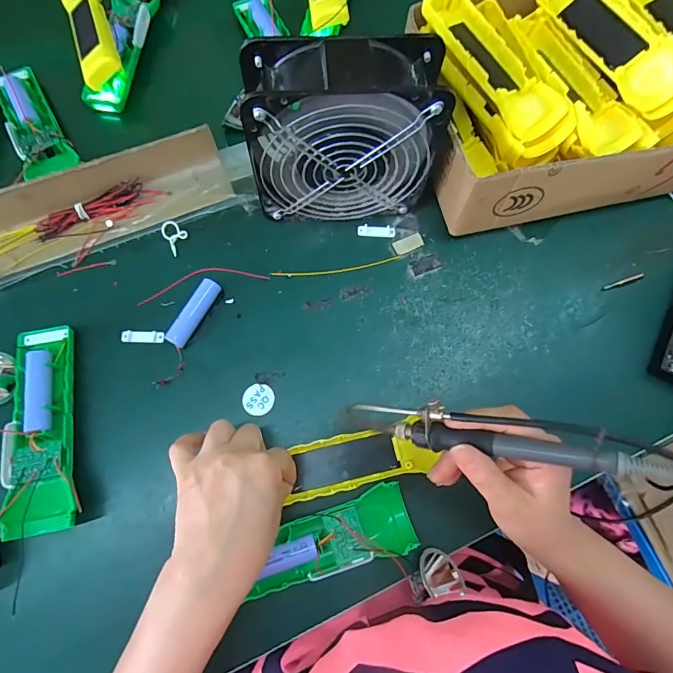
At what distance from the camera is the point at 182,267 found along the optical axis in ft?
1.301

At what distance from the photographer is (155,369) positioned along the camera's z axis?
36.4cm

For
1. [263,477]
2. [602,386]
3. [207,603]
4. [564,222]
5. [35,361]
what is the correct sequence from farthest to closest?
1. [564,222]
2. [602,386]
3. [35,361]
4. [263,477]
5. [207,603]

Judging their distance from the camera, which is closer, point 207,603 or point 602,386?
point 207,603

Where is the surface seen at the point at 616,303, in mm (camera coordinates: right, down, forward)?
(274, -33, 402)

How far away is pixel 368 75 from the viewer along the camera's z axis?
0.281 metres

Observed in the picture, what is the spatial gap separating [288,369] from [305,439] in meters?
0.063

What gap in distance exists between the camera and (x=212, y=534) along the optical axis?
24.1 cm

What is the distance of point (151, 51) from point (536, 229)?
20.13 inches

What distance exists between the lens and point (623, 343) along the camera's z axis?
1.287ft

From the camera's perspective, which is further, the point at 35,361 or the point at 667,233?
the point at 667,233

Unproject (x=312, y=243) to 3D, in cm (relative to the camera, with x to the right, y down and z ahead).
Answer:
(-2.4, -9.2, 40.9)

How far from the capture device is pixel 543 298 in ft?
1.311

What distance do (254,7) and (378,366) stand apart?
1.421 feet

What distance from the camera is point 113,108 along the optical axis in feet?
1.497

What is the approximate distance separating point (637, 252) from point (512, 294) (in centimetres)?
14.4

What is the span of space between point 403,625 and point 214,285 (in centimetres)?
29.6

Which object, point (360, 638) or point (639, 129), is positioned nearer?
point (360, 638)

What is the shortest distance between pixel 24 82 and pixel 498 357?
57.3 cm

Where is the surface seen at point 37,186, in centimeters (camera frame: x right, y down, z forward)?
(-27.1, -13.6, 37.3)

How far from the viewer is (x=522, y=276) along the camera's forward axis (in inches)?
15.97

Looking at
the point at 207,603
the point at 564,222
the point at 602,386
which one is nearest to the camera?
the point at 207,603

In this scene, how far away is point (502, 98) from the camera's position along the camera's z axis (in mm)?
349
